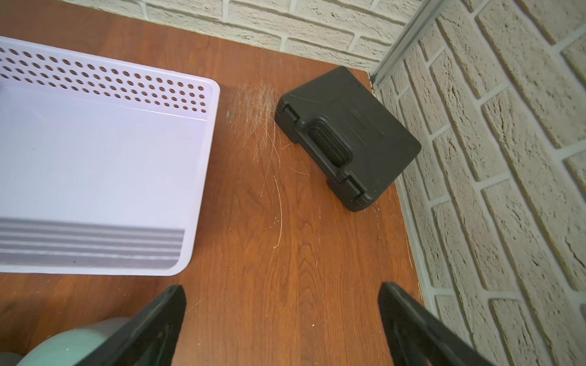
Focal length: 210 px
Q1. Lateral shift needed to align the end effector with the black case seen at [330, 116]? Answer in a sentence.
A1. The sideways correction needed to align the end effector with the black case seen at [330, 116] is 3.1 inches right.

Q2. How far is the black case seen at [330, 116] in front of your fingers, counting only the direction they point? Answer in a sentence.
A2. The fingertips would draw level with the black case seen at [330, 116] after a forward move of 11.8 inches.

Q3. Determine the vertical component, in the gripper camera image, of the black case seen at [330, 116]'s offset from the gripper's pointing line. Answer in a sentence.
A3. Seen from the wrist camera, the black case seen at [330, 116] sits off the gripper axis vertically, at 0.9 inches up.

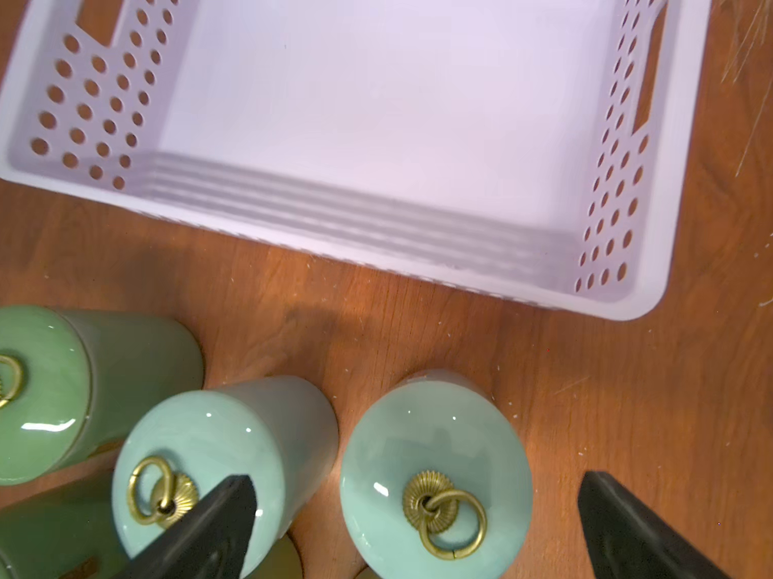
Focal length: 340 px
Q4. Lateral shift needed to align the end effector with the teal tea canister seen at [32, 556]? Answer in a sentence.
A4. The sideways correction needed to align the end effector with the teal tea canister seen at [32, 556] is 7.3 inches left.

Q5. How far is the teal tea canister seen at [32, 556] in front of your fingers, counting only the direction they point? Answer in a sentence.
A5. The fingertips would draw level with the teal tea canister seen at [32, 556] after a forward move of 1.2 inches.

Q6. Determine the vertical component, in the gripper camera image, of the teal tea canister seen at [32, 556]'s offset from the gripper's pointing line. Answer in a sentence.
A6. Seen from the wrist camera, the teal tea canister seen at [32, 556] sits off the gripper axis vertically, at 3.5 inches down.

